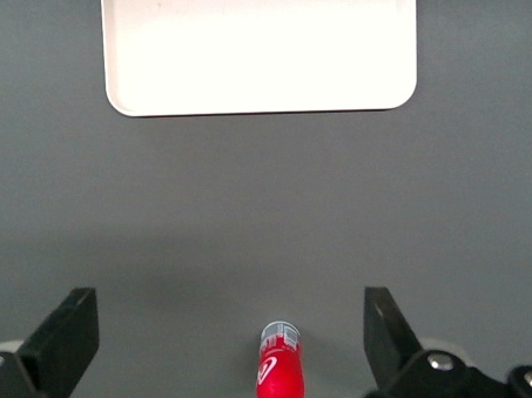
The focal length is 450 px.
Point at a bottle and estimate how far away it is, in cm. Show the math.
Pixel: (278, 373)
Endpoints: (258, 371), (301, 371)
Apparent span = 301 − 258 = 43 px
True span ≈ 4.6 cm
Distance from the camera = focal length × true span ÷ apparent span = 450 × 4.6 ÷ 43 = 48.1 cm
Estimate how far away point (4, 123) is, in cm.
57.3
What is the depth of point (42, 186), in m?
0.579
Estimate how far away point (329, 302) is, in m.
0.581
